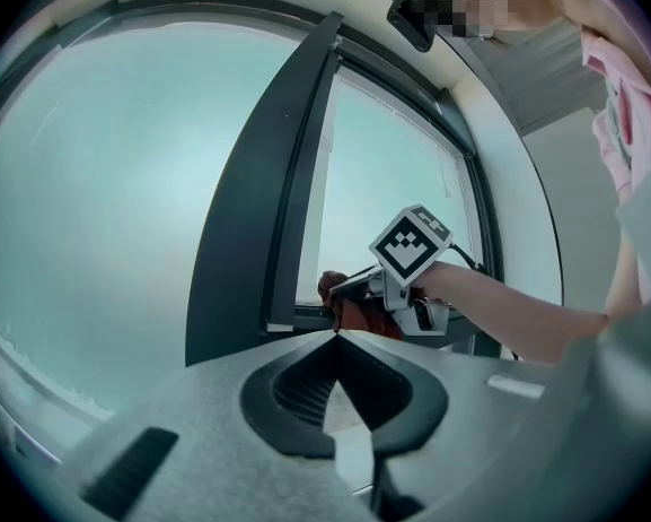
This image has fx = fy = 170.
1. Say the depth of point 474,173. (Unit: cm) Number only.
61.2
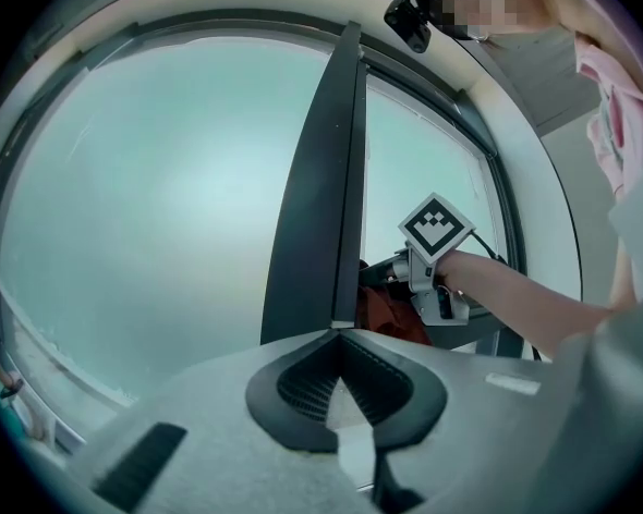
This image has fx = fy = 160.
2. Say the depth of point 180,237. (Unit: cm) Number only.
23.6
